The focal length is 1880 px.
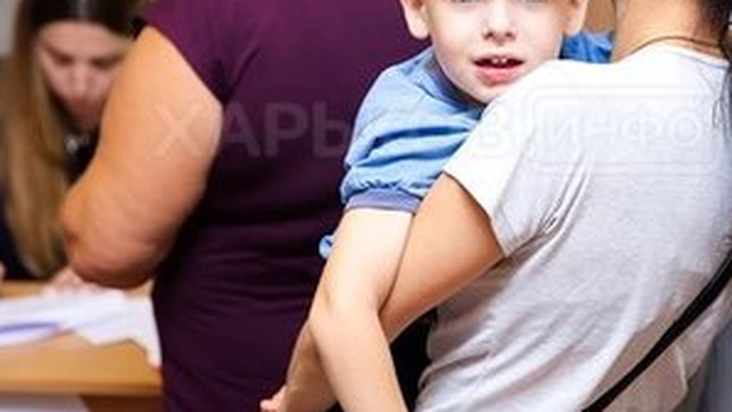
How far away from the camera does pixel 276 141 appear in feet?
7.36

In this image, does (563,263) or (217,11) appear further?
(217,11)

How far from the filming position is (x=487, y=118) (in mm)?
1519

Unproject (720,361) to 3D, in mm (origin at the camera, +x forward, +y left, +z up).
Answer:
(2311, -437, -192)

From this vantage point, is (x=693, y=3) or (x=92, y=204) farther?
(x=92, y=204)

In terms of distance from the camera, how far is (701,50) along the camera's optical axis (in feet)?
5.25

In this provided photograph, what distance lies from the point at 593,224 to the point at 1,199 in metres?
2.09

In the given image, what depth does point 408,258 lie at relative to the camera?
5.07 feet

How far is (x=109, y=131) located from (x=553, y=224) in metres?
0.88

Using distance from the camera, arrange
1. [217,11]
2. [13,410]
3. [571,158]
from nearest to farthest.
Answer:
[571,158]
[217,11]
[13,410]

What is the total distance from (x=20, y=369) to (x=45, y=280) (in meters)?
0.58

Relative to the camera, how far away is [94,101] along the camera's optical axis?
3.32m

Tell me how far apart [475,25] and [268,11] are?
65cm

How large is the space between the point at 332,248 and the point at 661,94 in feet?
1.01

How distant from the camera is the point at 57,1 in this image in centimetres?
329

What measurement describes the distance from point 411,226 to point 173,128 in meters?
0.72

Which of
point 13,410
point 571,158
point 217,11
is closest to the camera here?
point 571,158

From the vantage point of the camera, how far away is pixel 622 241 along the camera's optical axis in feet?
5.05

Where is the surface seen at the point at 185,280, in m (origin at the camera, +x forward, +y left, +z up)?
(2.39, 0.23, -0.09)

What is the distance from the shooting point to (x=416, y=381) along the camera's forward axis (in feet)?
5.65

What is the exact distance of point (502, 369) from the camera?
5.28 feet

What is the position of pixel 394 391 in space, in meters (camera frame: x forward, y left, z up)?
(1.56, -0.02, -0.15)

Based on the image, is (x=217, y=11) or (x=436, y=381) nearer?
(x=436, y=381)
